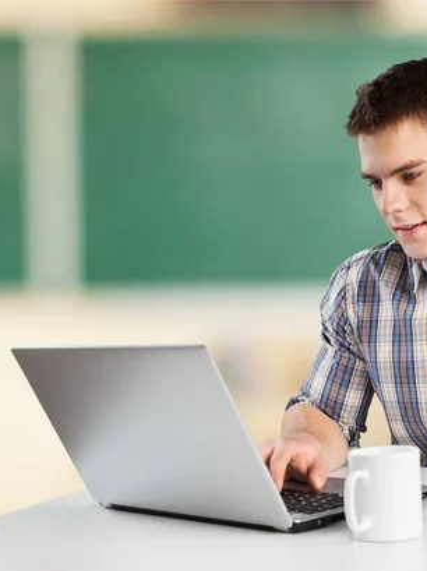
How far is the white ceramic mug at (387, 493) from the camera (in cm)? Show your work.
Edges: (384, 445), (384, 542)
True span ≈ 9.5 cm
Span in the image = 542 - 445 = 97 px
Focal length ≈ 1110 px
Distance = focal length × true span / span in the image = 1110 × 9.5 / 97 = 108.7 cm
